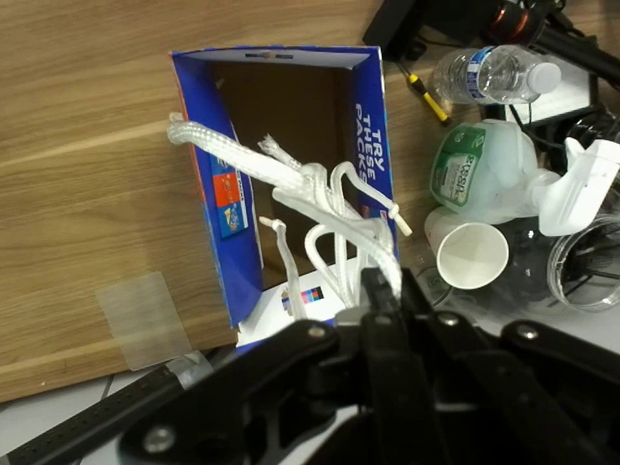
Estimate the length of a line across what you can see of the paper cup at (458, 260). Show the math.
Physical size ≈ 8.5 cm
Edges: (449, 284), (474, 222)
Size in the image = √((474 - 449)² + (284 - 222)²) = 67 px
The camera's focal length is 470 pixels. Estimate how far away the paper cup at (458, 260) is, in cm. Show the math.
Depth = focal length × physical size / size in the image = 470 × 8.5 / 67 = 59.6 cm
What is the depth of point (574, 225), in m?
0.43
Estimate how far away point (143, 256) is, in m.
0.64
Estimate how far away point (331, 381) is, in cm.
12.1
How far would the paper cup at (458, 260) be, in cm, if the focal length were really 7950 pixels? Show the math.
Depth = focal length × physical size / size in the image = 7950 × 8.5 / 67 = 1008.6 cm
